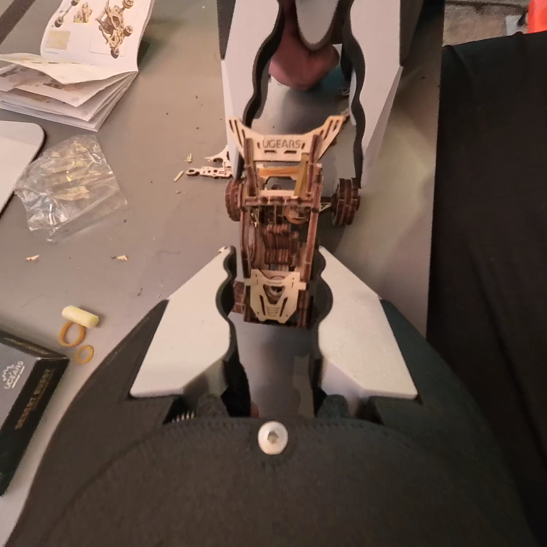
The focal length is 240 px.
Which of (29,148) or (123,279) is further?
(29,148)

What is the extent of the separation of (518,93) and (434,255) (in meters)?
0.162

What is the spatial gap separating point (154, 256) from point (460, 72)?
31.3 centimetres

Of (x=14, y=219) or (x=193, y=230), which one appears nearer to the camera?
(x=193, y=230)

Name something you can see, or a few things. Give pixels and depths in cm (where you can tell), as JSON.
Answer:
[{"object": "clear plastic bag", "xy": [68, 186]}, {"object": "pale wax block", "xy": [80, 317], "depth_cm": 18.0}, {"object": "wooden buggy model", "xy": [277, 223], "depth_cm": 13.1}, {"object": "grey table", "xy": [163, 241], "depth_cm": 20.1}, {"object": "open instruction booklet", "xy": [72, 67], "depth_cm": 24.1}]

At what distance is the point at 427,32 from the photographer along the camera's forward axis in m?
0.225

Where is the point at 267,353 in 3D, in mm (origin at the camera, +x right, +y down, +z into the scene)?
(-4, 54, 161)

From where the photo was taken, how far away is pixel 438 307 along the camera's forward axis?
15.4 cm

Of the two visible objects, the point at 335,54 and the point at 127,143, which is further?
the point at 127,143

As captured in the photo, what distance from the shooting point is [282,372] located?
0.511ft

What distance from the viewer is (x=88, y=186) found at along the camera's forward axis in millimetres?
222

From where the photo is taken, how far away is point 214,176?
0.682 ft

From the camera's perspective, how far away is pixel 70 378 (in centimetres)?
17.6

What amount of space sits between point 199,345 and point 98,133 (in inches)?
11.70

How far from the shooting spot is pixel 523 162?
0.172 meters

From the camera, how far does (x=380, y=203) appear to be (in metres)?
0.181

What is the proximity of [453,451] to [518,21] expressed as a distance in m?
1.897

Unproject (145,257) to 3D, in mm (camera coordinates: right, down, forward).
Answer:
(-107, -13, 199)
